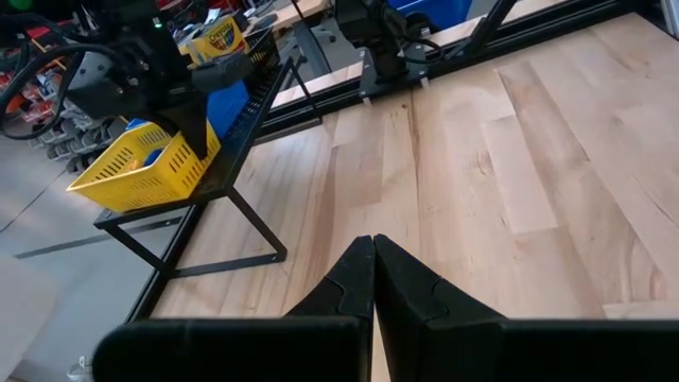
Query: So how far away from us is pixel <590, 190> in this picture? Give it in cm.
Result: 33.3 centimetres
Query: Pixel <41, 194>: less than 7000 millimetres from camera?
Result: Yes
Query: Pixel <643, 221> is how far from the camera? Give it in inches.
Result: 11.5 inches
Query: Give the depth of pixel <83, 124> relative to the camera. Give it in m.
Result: 2.472 metres
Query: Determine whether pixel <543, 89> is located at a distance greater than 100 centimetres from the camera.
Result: No
